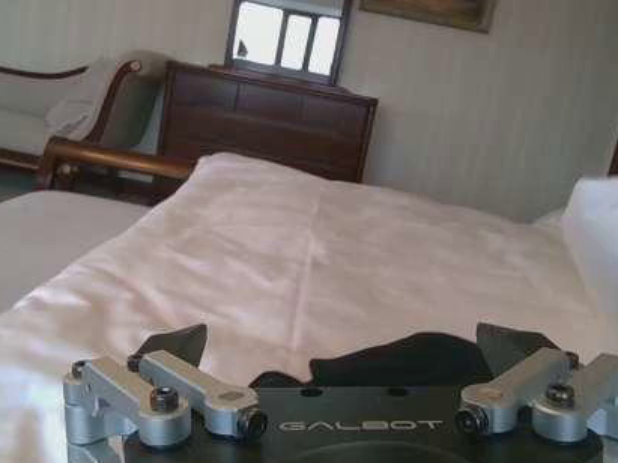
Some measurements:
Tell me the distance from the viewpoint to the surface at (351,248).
98.5 cm.

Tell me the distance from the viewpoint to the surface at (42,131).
306.9 cm.

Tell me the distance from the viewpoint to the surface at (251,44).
352.6 cm.

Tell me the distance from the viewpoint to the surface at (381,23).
351.9 cm.

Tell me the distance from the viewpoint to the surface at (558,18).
348.8 cm.

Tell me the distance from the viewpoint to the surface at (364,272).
86.9 cm.

